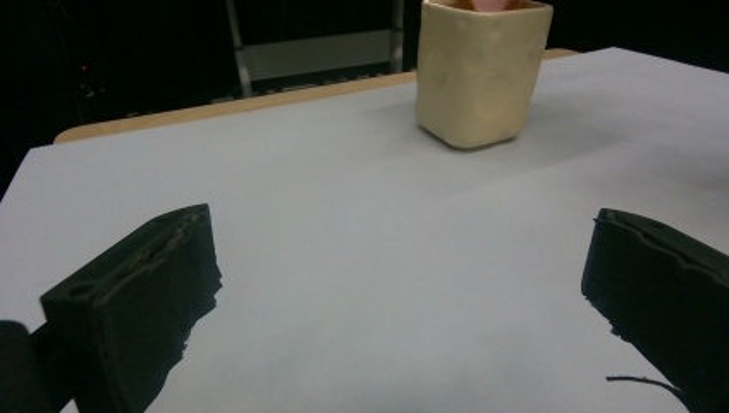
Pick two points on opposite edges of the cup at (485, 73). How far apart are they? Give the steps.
True size ≈ 9.8 cm
Edge pixels: (418, 70), (537, 77)
Apparent size = √((537 - 418)² + (77 - 70)²) = 119 px
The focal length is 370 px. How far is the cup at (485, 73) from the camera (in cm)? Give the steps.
Depth = focal length × true size / apparent size = 370 × 9.8 / 119 = 30.5 cm
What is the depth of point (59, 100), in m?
1.200
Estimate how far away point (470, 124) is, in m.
0.311
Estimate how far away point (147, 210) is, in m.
0.267
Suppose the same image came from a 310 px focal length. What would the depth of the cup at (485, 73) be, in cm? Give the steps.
Depth = focal length × true size / apparent size = 310 × 9.8 / 119 = 25.5 cm
